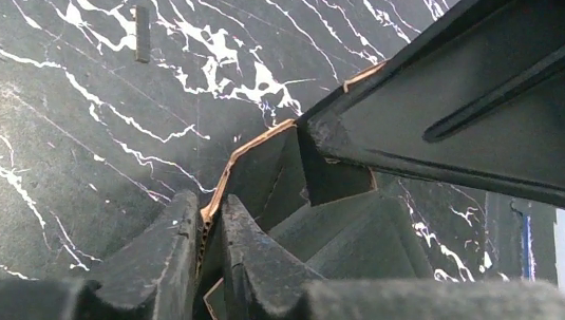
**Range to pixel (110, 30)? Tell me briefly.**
About 8 inches.

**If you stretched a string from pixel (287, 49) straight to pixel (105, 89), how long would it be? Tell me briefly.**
Just about 5 inches.

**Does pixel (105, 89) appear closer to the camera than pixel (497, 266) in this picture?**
yes

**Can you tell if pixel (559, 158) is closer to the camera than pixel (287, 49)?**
yes

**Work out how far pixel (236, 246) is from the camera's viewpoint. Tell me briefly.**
Roughly 4 inches.

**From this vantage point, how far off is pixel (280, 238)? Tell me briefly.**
9 inches from the camera.

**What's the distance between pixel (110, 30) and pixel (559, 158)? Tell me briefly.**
The distance is about 7 inches.

